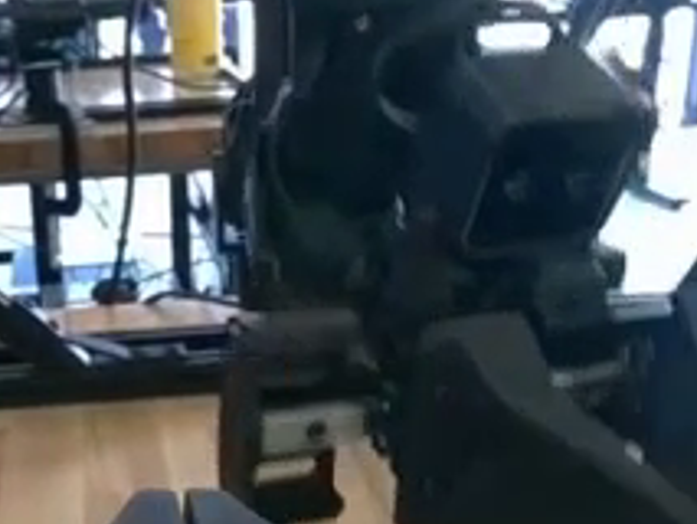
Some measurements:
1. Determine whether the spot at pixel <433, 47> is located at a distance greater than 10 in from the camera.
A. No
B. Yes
B
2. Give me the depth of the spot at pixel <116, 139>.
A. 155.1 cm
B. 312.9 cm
A
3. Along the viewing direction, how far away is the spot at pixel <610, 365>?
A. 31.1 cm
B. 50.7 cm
A
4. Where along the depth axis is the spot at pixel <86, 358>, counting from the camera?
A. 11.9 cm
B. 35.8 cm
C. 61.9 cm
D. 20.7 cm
C
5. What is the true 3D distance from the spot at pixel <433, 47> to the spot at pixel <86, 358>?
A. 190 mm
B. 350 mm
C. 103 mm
B
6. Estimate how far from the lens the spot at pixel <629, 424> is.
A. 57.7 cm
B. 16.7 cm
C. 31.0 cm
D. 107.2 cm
C
